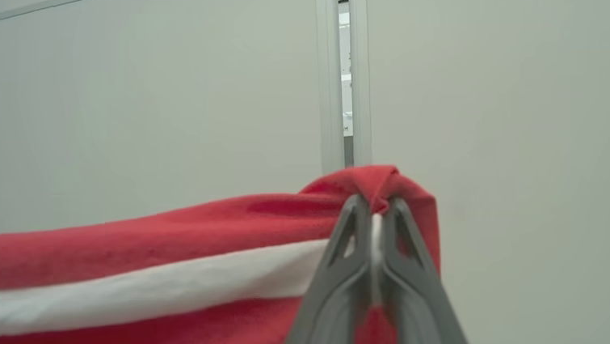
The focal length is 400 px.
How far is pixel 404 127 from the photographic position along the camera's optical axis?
0.384 m

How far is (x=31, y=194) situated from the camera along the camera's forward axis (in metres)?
0.544

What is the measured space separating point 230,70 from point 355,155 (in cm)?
16.8

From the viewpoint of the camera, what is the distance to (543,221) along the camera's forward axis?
1.110 ft

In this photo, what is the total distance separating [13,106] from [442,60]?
1.754 ft

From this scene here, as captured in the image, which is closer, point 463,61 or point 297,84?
point 463,61

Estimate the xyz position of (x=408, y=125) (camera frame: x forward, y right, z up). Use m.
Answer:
(0.382, 0.101, 0.045)

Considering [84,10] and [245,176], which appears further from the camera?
[84,10]

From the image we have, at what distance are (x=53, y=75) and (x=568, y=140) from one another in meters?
0.587

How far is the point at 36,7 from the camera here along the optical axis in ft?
1.791

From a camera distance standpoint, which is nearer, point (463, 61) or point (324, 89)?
point (463, 61)

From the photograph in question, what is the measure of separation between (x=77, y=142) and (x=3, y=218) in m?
0.150

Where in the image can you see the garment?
(90, 338)

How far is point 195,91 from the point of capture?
46.6 cm

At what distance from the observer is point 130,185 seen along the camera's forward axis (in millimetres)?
493

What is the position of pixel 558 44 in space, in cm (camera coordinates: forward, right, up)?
(33.5, 23.0, 11.7)

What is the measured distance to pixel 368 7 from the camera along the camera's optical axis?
1.305ft

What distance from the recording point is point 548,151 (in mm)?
338
